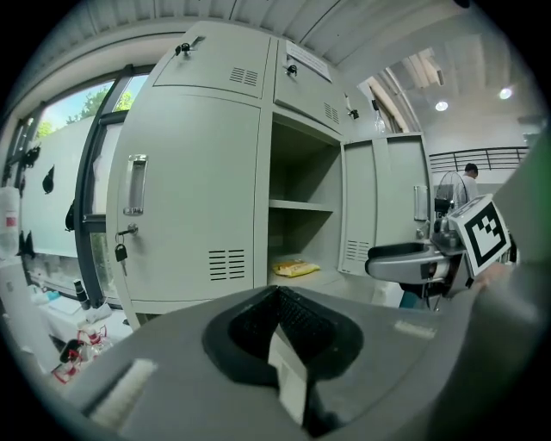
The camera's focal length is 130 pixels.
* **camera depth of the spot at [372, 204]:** 318 millimetres.
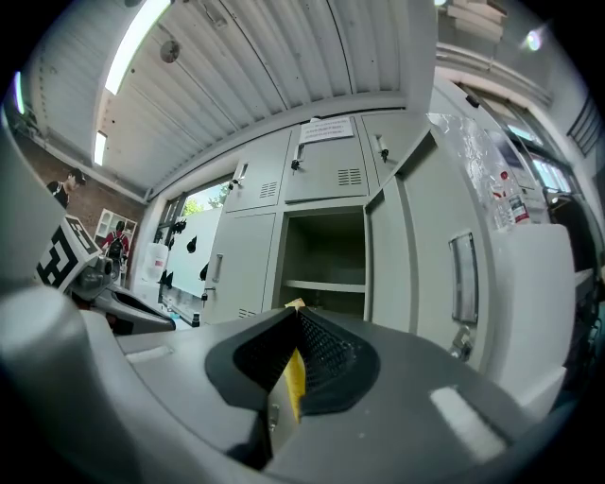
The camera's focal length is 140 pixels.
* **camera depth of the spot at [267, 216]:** 470 millimetres.
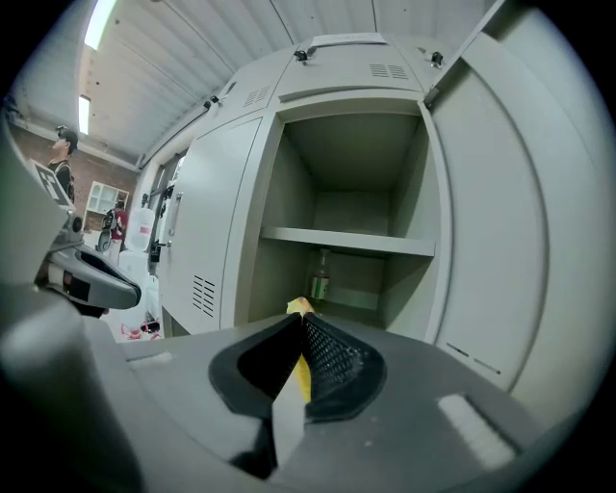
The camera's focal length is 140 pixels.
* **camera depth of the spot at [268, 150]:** 213 millimetres.
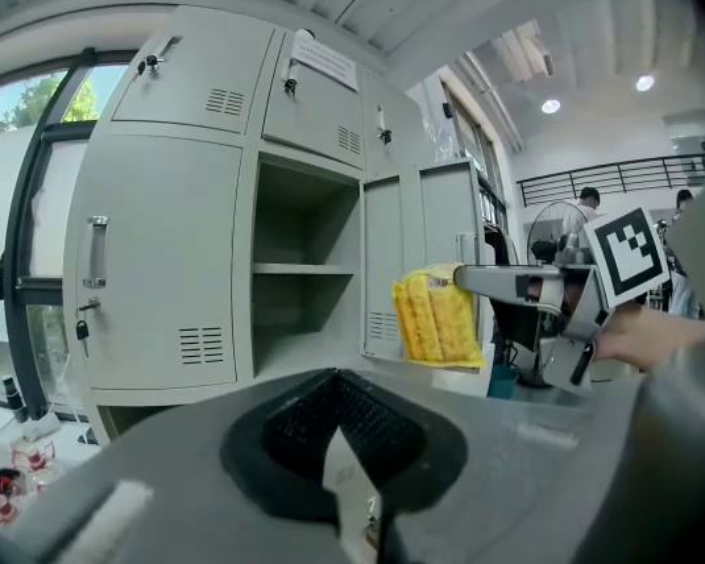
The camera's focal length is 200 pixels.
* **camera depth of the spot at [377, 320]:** 452 millimetres.
